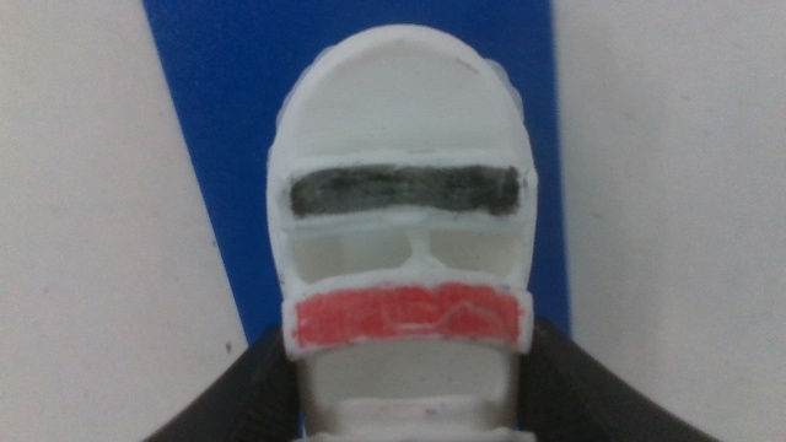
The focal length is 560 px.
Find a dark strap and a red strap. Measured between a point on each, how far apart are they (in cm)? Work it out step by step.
Dark strap: at (405, 193), depth ≈ 9.3 cm
Red strap: at (408, 318), depth ≈ 8.9 cm
Difference in the image plane ≈ 2.0 cm
Depth difference = 9.3 - 8.9 = 0.4 cm
Total distance = √(difference in the image plane² + depth difference²) = √(2.0² + 0.4²) = 2.0 cm
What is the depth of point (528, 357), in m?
0.108
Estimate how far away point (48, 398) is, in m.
0.166
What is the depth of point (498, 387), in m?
0.096
